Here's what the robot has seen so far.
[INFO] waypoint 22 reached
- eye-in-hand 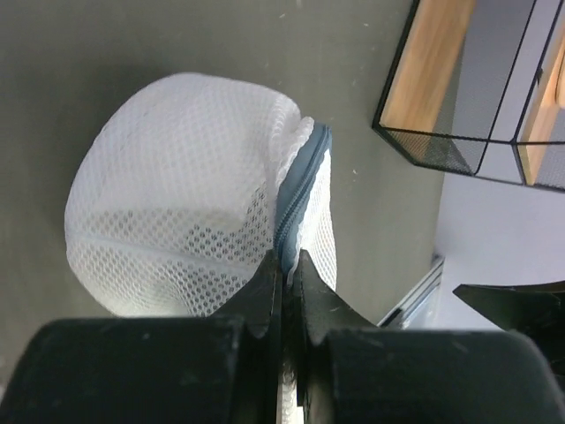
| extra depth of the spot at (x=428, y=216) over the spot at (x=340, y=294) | 18.6 centimeters |
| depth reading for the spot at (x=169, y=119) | 16.7 centimeters |
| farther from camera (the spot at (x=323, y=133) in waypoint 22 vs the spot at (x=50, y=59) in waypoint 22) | the spot at (x=50, y=59) in waypoint 22 |
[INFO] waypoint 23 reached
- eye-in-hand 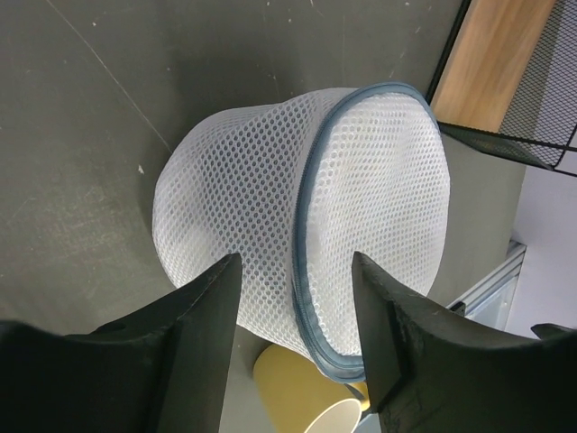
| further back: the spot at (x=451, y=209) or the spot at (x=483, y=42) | the spot at (x=451, y=209) |
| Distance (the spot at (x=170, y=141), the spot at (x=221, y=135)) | 6.6 centimeters |
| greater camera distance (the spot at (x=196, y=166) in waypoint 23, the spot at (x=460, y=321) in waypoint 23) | the spot at (x=196, y=166) in waypoint 23 |
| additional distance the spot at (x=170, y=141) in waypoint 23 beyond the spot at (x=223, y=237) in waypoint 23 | 5.7 centimeters |
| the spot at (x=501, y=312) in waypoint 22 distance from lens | 32.3 centimeters |
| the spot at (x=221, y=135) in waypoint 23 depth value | 20.2 centimeters |
